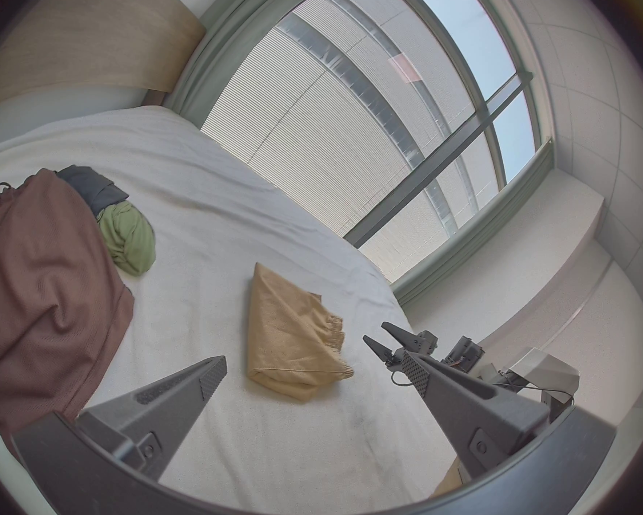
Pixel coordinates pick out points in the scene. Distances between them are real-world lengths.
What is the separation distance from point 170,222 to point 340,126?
1150mm

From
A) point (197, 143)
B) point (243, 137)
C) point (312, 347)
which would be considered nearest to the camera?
point (312, 347)

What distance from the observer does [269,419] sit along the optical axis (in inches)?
8.86

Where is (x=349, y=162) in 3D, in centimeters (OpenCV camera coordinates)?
(19.9, -65.5, 122.7)

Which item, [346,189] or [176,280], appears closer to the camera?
[176,280]

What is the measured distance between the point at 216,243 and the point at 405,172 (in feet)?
4.791

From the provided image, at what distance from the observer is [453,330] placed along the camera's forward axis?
1.615 metres

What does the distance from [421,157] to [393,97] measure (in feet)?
1.679

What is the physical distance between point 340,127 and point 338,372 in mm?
1288

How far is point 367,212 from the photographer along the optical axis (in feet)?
4.941

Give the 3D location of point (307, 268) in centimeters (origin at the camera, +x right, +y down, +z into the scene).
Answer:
(-4.8, 3.9, 63.9)

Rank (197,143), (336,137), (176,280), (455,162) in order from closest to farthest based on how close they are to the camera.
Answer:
(176,280)
(197,143)
(336,137)
(455,162)

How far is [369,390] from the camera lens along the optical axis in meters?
0.430

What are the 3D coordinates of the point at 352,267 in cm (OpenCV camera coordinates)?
(17.7, 5.6, 105.5)

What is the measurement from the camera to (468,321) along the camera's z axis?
154.6cm

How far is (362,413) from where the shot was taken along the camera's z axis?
0.356 metres

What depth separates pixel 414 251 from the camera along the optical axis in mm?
1718

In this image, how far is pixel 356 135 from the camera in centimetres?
112.0

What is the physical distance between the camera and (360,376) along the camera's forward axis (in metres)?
0.449

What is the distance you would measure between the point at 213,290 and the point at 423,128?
163.9 cm

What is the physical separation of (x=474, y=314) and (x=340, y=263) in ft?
5.328

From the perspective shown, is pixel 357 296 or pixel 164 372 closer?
pixel 164 372

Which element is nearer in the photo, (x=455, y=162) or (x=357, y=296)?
(x=357, y=296)
